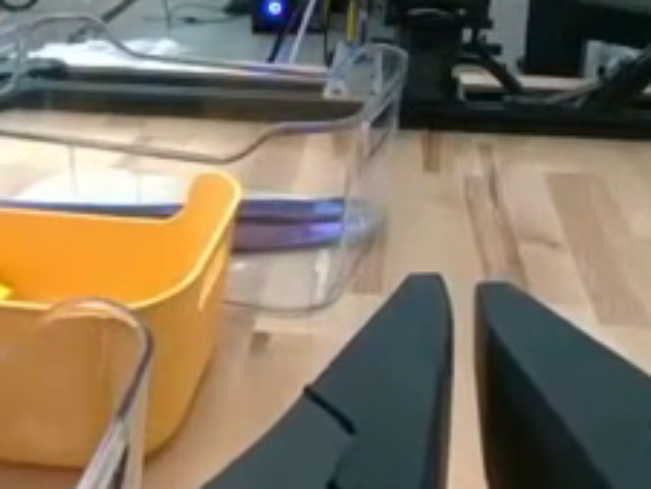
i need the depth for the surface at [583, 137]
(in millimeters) 697 millimeters
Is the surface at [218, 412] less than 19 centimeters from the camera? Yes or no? no
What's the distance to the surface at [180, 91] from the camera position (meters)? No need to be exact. 0.66 meters
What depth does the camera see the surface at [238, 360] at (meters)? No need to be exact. 0.44 meters
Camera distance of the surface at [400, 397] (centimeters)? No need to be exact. 8 centimeters
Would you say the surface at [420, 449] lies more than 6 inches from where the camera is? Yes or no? no
